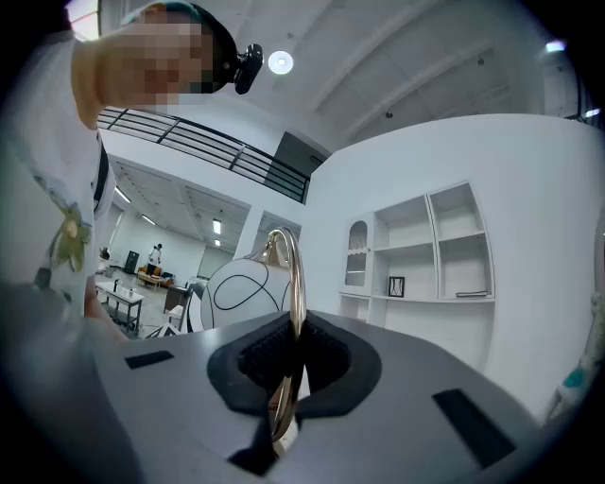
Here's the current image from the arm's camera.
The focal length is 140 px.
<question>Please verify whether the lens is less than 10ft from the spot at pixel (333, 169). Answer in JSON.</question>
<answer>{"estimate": true}</answer>
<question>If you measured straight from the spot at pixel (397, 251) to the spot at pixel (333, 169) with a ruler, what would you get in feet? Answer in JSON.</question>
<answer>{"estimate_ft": 6.4}</answer>
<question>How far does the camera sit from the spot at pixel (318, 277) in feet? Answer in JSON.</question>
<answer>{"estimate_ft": 6.0}</answer>
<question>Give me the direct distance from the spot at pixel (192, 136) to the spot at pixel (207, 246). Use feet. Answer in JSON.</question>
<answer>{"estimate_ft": 16.2}</answer>
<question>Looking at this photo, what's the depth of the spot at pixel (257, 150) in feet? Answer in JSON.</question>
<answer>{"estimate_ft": 8.7}</answer>
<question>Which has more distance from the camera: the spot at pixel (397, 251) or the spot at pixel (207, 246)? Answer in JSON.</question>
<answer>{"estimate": "spot at pixel (207, 246)"}</answer>
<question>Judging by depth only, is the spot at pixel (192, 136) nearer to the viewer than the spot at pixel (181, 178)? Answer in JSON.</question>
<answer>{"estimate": false}</answer>
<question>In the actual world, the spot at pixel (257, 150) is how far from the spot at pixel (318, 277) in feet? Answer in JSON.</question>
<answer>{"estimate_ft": 9.1}</answer>
